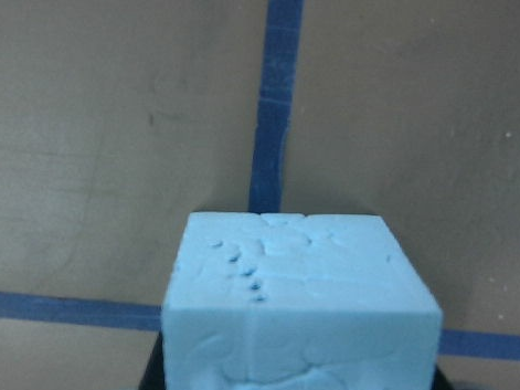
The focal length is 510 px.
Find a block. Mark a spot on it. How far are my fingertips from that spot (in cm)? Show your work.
Where the fingertips would meet: pixel (282, 352), depth ≈ 16.0 cm
Block: pixel (303, 322), depth ≈ 10.6 cm
Ahead = object depth - fingertip depth = 10.6 - 16.0 = -5.4 cm
Right of the fingertips ≈ 0.0 cm
Down from the fingertips ≈ -2.6 cm
Total distance = sqrt(ahead^2 + right^2 + down^2) = sqrt((-5.4)^2 + 0.0^2 + (-2.6)^2) = 6.0 cm
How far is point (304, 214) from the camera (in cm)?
16.3
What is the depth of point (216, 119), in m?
0.155
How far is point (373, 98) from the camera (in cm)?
15.3
